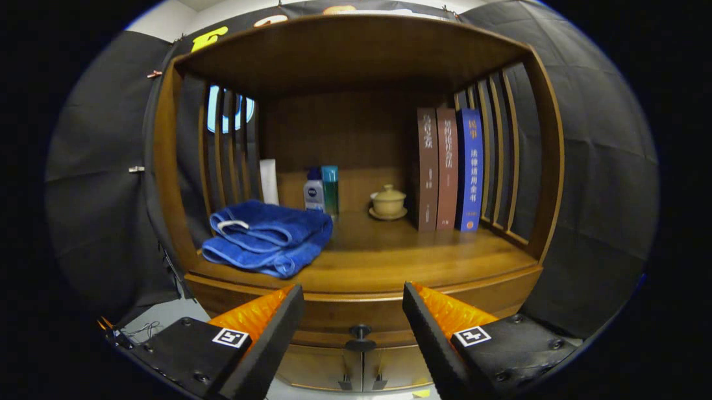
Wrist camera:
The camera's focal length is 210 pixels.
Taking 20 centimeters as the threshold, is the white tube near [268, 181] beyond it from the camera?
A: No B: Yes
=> B: Yes
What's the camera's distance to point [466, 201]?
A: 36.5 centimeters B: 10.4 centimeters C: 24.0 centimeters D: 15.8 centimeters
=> A: 36.5 centimeters
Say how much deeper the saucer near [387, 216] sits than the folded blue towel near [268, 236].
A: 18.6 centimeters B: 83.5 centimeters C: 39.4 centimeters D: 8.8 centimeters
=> A: 18.6 centimeters
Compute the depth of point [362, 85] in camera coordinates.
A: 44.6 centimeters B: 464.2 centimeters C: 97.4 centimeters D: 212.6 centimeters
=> A: 44.6 centimeters
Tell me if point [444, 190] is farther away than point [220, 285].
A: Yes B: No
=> A: Yes
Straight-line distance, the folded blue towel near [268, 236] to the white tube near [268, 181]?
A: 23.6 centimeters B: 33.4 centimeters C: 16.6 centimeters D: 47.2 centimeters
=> A: 23.6 centimeters
